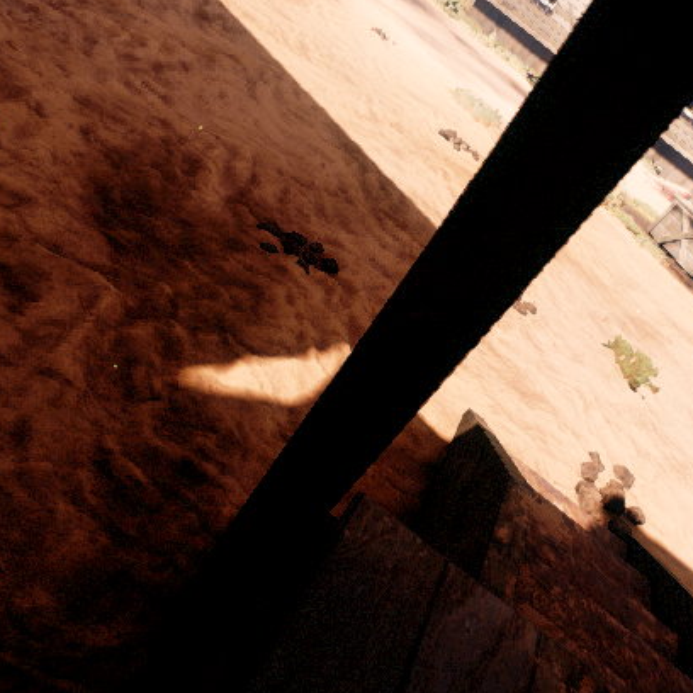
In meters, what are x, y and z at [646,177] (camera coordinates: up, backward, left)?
(4.71, -13.96, -8.38)

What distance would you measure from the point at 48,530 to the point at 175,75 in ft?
12.5

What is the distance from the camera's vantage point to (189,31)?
514 cm

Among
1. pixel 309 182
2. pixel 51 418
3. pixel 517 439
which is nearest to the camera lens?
pixel 51 418

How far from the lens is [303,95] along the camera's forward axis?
5.39 m

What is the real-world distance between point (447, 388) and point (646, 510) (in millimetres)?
1558

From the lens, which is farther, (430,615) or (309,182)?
(309,182)

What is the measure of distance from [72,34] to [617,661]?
184 inches

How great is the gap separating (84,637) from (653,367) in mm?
5075

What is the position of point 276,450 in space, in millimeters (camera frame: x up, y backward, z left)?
(-411, -2232, 260)

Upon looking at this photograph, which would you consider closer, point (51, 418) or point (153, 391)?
point (51, 418)

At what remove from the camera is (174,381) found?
2159mm

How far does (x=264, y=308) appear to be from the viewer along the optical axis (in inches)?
111

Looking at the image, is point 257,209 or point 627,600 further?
point 257,209

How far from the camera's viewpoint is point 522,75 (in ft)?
51.7

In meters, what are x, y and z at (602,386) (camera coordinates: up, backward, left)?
(-0.32, -4.19, -2.09)

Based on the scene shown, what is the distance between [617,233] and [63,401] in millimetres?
8116

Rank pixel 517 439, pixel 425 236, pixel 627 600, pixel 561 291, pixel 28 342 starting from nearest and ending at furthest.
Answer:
pixel 28 342 < pixel 627 600 < pixel 517 439 < pixel 425 236 < pixel 561 291

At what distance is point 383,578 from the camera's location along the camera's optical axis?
114cm

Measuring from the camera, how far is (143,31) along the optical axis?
4.66 metres

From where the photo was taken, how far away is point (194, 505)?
1870 mm

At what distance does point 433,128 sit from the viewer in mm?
6893

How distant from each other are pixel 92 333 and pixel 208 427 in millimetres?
526
